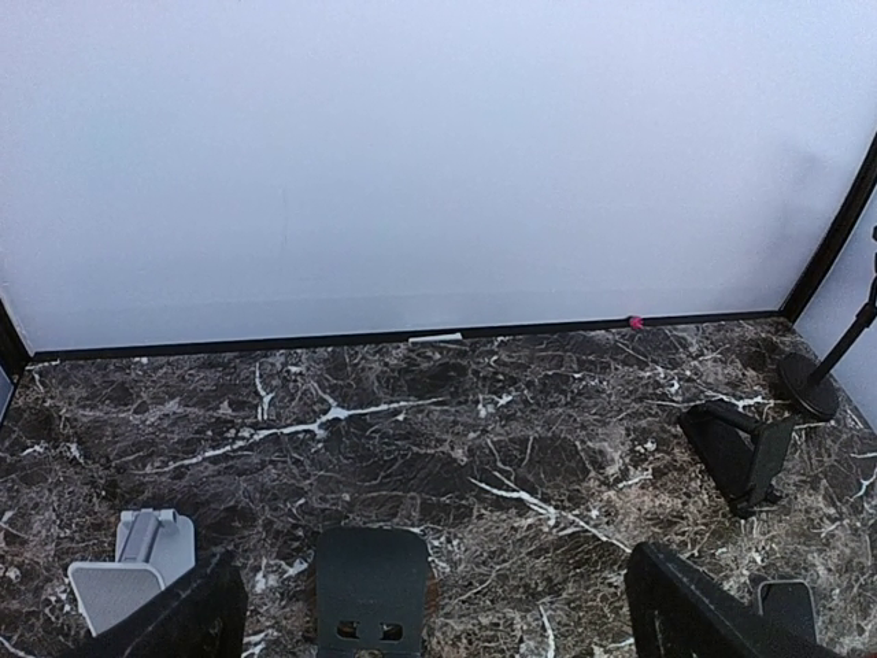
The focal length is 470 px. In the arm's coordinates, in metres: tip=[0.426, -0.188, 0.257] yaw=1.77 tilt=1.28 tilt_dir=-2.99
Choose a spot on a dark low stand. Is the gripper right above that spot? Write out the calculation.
Dark low stand: at (370, 586)
Where the gripper would land: below the image
Gap right in the image ≈ -0.012 m
Gap up in the image ≈ 0.060 m
Image right, in the arm's axes = (cos(yaw), sin(yaw)) = (cos(1.77), sin(1.77)) = (-0.198, 0.980)
Image up, in the arm's axes = (-sin(yaw), cos(yaw)) = (-0.980, -0.198)
Move = gap right × image right + gap up × image up = -0.012 × (-0.198, 0.980) + 0.060 × (-0.980, -0.198) = (-0.056, -0.024) m
Target = tip + move = (0.426, -0.188) + (-0.056, -0.024) = (0.370, -0.212) m
Length of the move = √((-0.056)² + (-0.024)²) = 0.061 m
Lined up (within 0.02 m)? 0.061 ≥ 0.02, so no
